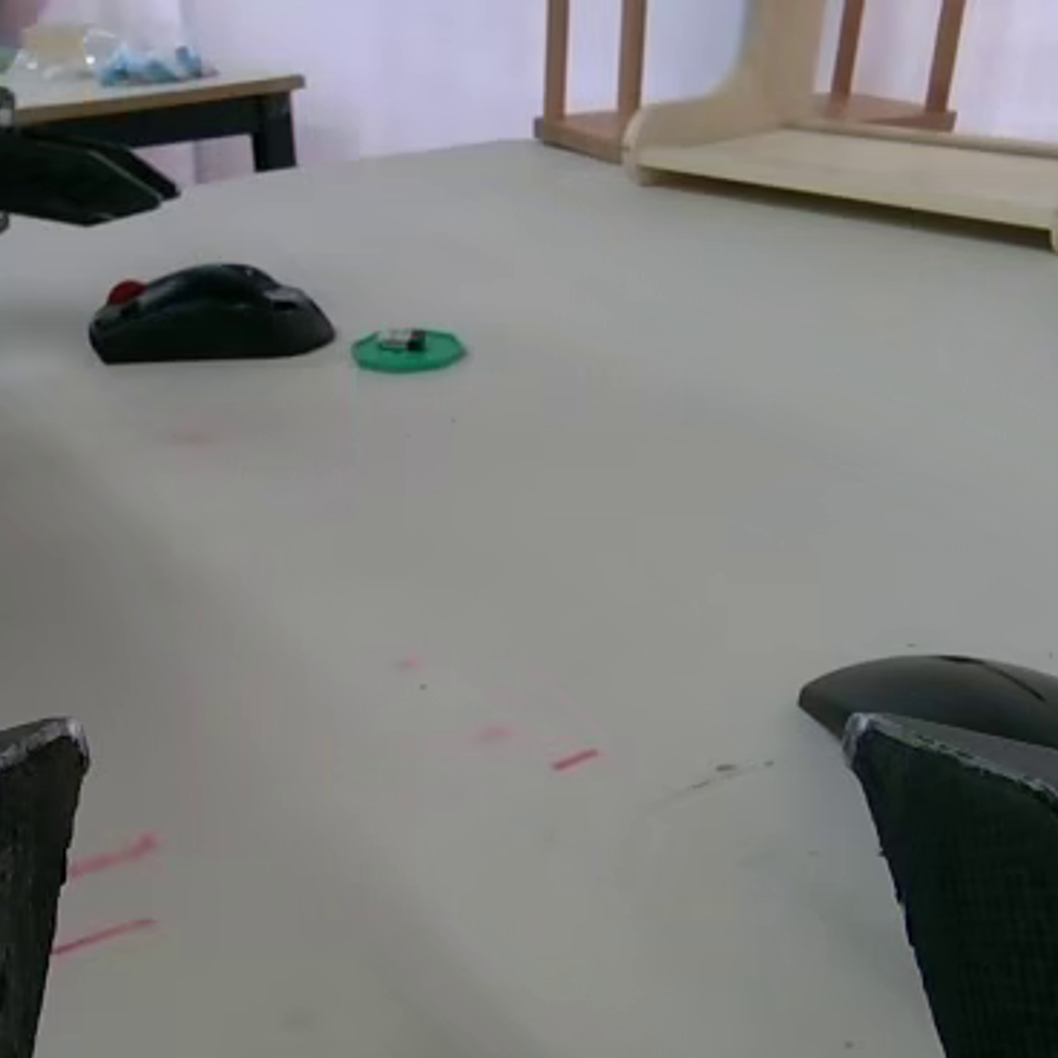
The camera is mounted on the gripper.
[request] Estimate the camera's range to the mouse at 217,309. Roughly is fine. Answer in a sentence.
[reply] From where the picture was taken, the mouse at 217,309 is about 49 cm away.
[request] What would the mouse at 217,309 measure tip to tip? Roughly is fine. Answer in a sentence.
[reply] The real-world length of the mouse at 217,309 comes to approximately 10 cm.
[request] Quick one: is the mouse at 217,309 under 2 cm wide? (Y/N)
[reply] N
